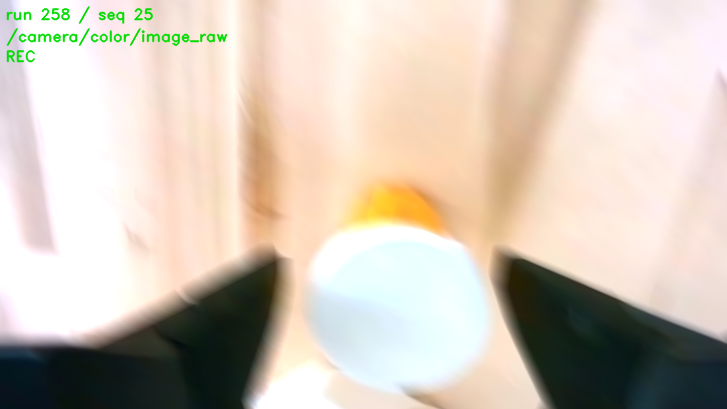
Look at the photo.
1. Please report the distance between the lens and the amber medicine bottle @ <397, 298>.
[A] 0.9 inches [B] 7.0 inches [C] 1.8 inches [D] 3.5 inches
[D]
